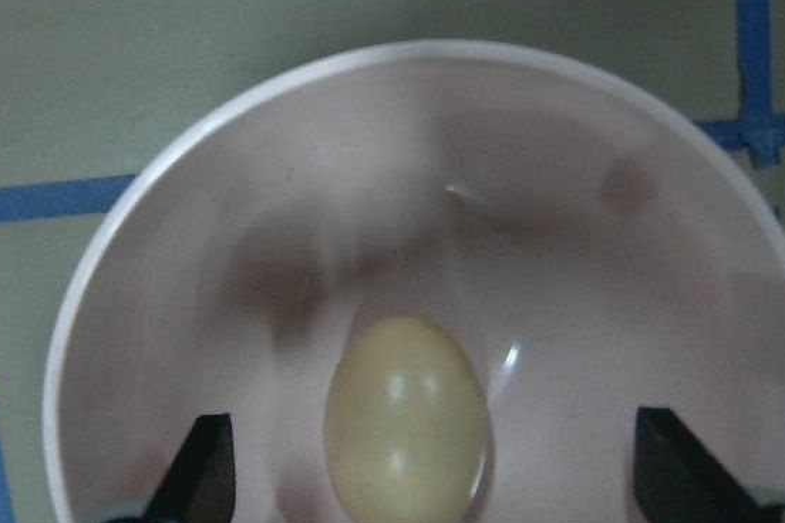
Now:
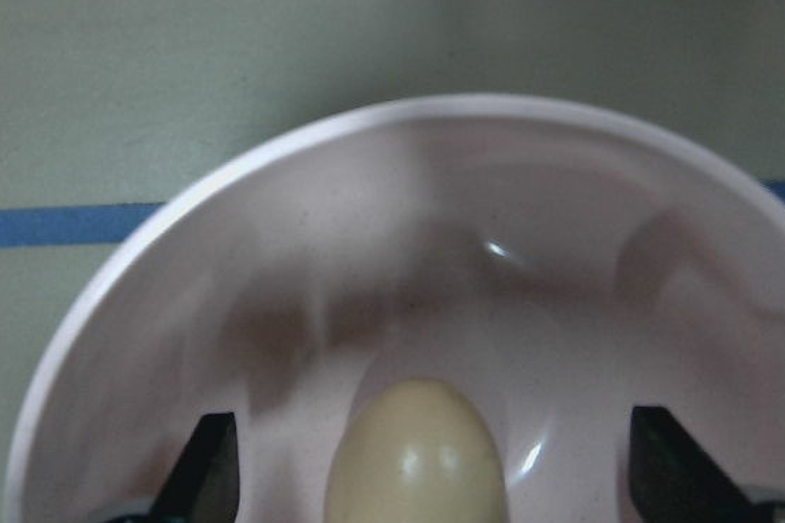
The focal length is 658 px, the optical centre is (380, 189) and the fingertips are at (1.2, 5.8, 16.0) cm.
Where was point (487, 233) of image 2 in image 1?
[458, 179]
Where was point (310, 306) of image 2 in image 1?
[301, 257]
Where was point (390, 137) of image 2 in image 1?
[367, 81]
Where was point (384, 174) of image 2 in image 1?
[361, 128]
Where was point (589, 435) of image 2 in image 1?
[561, 360]
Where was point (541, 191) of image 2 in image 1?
[503, 136]
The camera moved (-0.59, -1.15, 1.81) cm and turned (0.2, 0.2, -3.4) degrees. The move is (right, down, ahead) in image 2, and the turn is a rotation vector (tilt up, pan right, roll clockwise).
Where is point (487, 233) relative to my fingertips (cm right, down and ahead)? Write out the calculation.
In image 1: (458, 179)
Lens distortion: small
Corrected for the turn = (458, 179) rotated by (-0.2, -0.2, 3.4) degrees = (456, 186)
Shift in y = 186 - 233 = -47 px
Pixels from centre = 186 - 189 = -3 px
Depth = (focal length * move down - pixels from centre * move ahead) / shift = (658 * (-1.15) - (-3) * 1.81) / (-47) = (-756.7 - (-5.43)) / (-47) = -751.27 / (-47) = 16.0 cm
Right of the camera = (x - centre x) * depth / focal length = (487 - 380) * 16.0 / 658 = 2.6 cm
Down from the camera = (y - centre y) * depth / focal length = (233 - 189) * 16.0 / 658 = 1.1 cm
From the fingertips = (right, down, depth) - fingertips = (2.6, 1.1, 16.0) - (1.2, 5.8, 16.0) = (1.4, -4.7, 0.0) cm
Between the fingers? no
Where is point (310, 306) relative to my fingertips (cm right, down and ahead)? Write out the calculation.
In image 1: (301, 257)
Lens distortion: small
Corrected for the turn = (301, 257) rotated by (-0.2, -0.2, 3.4) degrees = (295, 254)
Shift in y = 254 - 306 = -52 px
Pixels from centre = 254 - 189 = 65 px
Depth = (focal length * move down - pixels from centre * move ahead) / shift = (658 * (-1.15) - 65 * 1.81) / (-52) = (-756.7 - 117.65) / (-52) = -874.35 / (-52) = 16.8 cm
Right of the camera = (x - centre x) * depth / focal length = (310 - 380) * 16.8 / 658 = -1.8 cm
Down from the camera = (y - centre y) * depth / focal length = (306 - 189) * 16.8 / 658 = 3.0 cm
From the fingertips = (right, down, depth) - fingertips = (-1.8, 3.0, 16.8) - (1.2, 5.8, 16.0) = (-3.0, -2.8, 0.8) cm
Between the fingers? no
